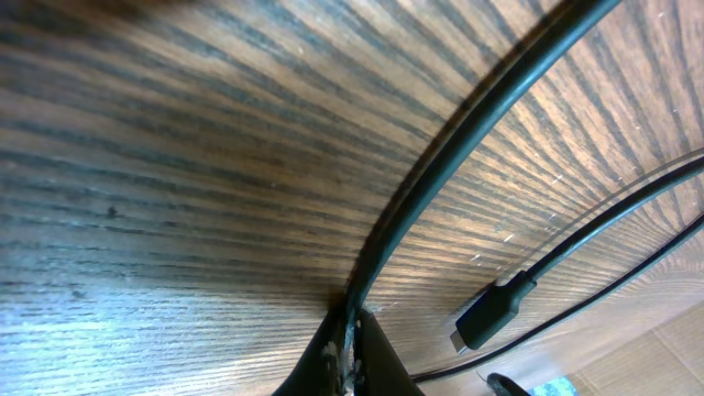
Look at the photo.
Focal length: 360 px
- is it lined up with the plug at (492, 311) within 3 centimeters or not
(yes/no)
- No
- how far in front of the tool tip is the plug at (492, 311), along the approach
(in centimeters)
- It's 2.4 centimeters.
